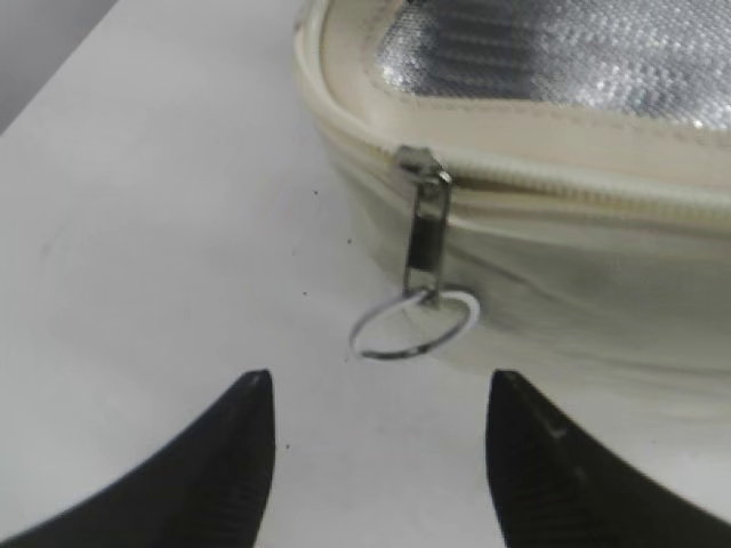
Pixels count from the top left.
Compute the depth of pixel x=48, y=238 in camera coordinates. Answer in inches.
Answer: 10.4 inches
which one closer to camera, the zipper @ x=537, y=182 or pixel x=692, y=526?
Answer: pixel x=692, y=526
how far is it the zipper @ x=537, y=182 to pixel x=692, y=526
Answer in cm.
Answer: 5.1 centimeters
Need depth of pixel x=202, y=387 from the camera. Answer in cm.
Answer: 22.3 centimeters
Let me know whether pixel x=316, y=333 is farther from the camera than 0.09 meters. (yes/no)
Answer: yes
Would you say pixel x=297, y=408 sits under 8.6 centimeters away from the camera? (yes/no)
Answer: no
